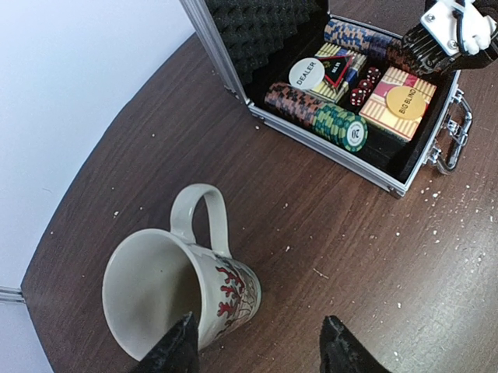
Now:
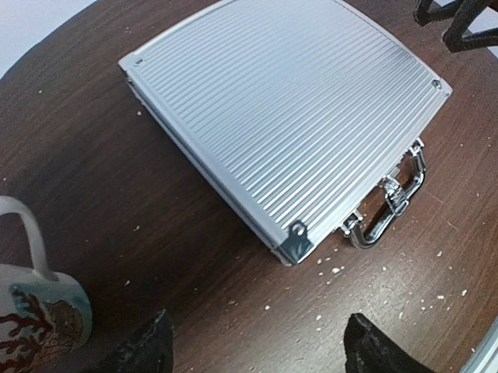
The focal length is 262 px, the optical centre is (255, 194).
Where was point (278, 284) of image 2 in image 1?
[400, 214]
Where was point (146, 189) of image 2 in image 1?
[285, 177]
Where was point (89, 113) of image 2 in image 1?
[213, 138]
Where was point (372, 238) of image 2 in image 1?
[452, 164]
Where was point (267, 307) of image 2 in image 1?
[397, 233]
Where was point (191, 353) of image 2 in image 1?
[350, 288]
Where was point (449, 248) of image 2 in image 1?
out of view
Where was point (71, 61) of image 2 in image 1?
[173, 106]
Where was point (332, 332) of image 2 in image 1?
[448, 240]
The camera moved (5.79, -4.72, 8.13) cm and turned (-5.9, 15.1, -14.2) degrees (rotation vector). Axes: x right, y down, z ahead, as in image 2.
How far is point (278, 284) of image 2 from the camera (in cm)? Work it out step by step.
Same point in image 1: (400, 214)
Lens distortion: too large to triangulate
Depth ≈ 19.5 cm
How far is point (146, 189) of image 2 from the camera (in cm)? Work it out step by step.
Same point in image 1: (285, 177)
Lens distortion: too large to triangulate
Depth ≈ 21.4 cm
